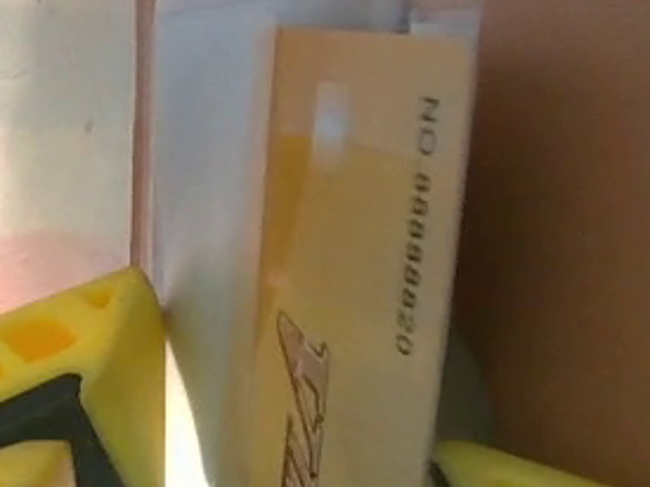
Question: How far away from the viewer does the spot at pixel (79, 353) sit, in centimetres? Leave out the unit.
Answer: 13.9

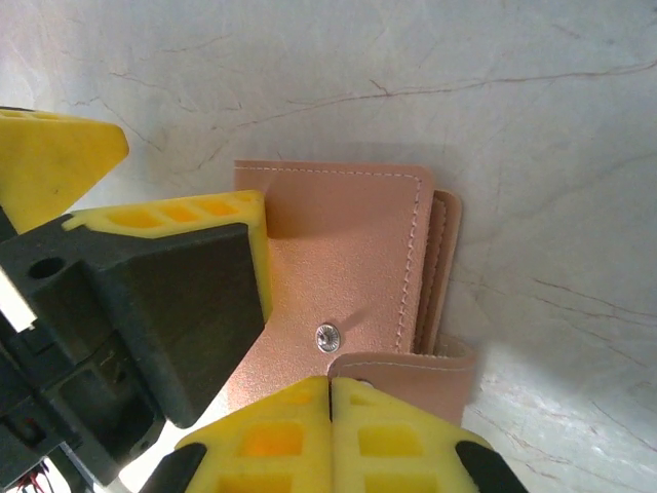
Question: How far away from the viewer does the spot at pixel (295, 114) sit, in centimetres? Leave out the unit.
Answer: 13.6

